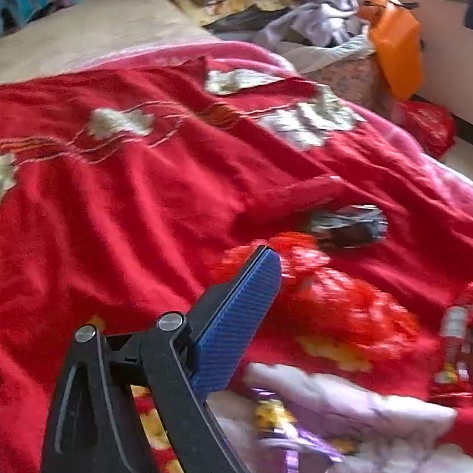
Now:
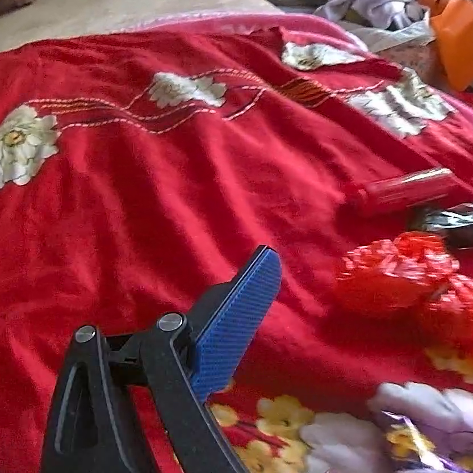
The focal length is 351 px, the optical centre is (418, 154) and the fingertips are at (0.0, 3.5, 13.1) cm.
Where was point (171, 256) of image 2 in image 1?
[99, 262]
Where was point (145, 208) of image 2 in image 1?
[81, 225]
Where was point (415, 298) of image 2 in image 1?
[282, 290]
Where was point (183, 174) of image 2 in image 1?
[110, 195]
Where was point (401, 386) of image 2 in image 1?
[269, 366]
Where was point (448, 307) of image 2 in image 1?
[312, 297]
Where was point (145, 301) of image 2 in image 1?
[79, 299]
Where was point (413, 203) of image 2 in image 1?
[301, 208]
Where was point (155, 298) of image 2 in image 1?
[86, 295]
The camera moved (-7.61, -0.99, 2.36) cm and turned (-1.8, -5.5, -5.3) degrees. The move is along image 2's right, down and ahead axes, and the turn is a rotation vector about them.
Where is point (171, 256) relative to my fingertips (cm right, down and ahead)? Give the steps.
In image 1: (99, 262)
Lens distortion: too large to triangulate
Depth ≈ 17.1 cm
Right of the camera ≈ -15.4 cm
Down from the camera ≈ 6.3 cm
Offset = (right, down, depth) - fingertips = (-15.4, 6.3, 17.1) - (0.0, 3.5, 13.1) = (-15.4, 2.8, 4.0) cm
Would the fingertips close on that exact spot? no
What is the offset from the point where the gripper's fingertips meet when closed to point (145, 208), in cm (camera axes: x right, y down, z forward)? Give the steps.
In image 1: (81, 225)
Lens distortion: too large to triangulate
Depth ≈ 19.1 cm
Right of the camera ≈ -19.5 cm
Down from the camera ≈ 3.9 cm
Offset = (right, down, depth) - fingertips = (-19.5, 3.9, 19.1) - (0.0, 3.5, 13.1) = (-19.5, 0.4, 6.0) cm
Would the fingertips close on that exact spot? no
